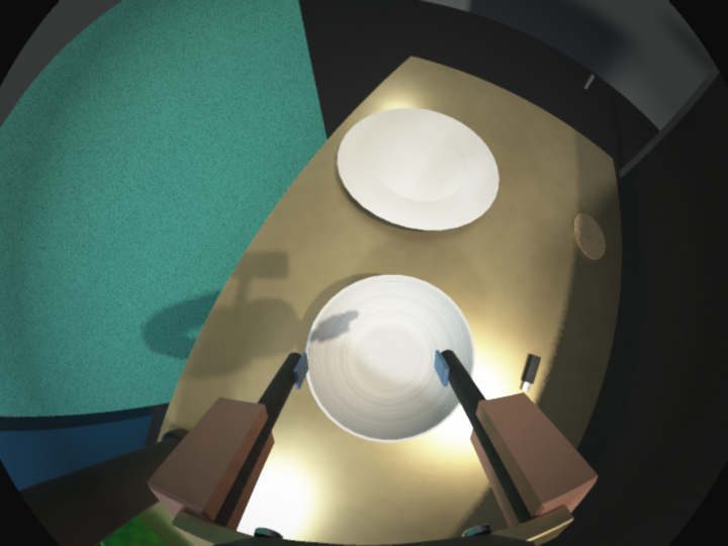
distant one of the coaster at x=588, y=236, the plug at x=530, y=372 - The coaster
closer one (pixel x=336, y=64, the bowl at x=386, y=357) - The bowl at x=386, y=357
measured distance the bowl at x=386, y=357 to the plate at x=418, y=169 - 27.4 centimetres
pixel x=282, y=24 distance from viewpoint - 43.3 centimetres
